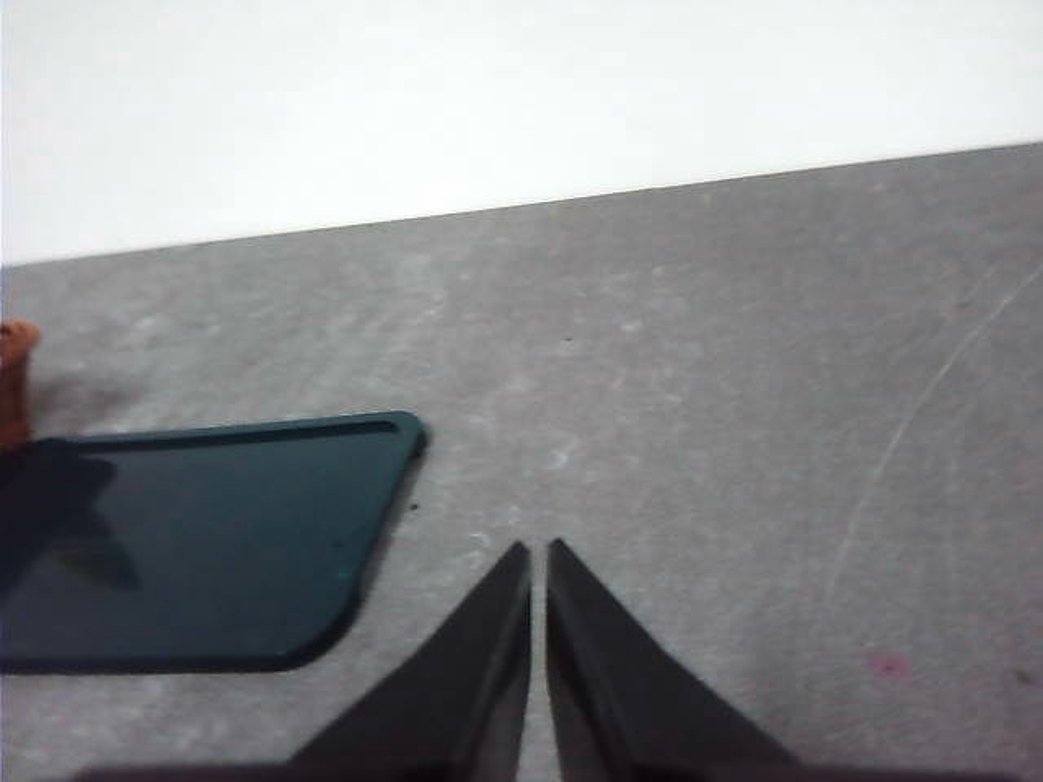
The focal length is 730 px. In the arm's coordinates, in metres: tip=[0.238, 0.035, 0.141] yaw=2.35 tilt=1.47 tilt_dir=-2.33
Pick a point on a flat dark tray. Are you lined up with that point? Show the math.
Flat dark tray: at (194, 536)
Where the gripper would land if lowered straight down: below the image
Gap right in the image ≈ -0.189 m
Gap up in the image ≈ 0.181 m
Image right, in the arm's axes = (cos(yaw), sin(yaw)) = (cos(2.35), sin(2.35)) = (-0.703, 0.711)
Image up, in the arm's axes = (-sin(yaw), cos(yaw)) = (-0.711, -0.703)
Move = gap right × image right + gap up × image up = -0.189 × (-0.703, 0.711) + 0.181 × (-0.711, -0.703) = (0.004, -0.262) m
Goal = tip + move = (0.238, 0.035) + (0.004, -0.262) = (0.242, -0.227) m
Distance to move = √(0.004² + (-0.262)²) = 0.262 m
Lined up (within 0.02 m)? 0.262 ≥ 0.02, so no
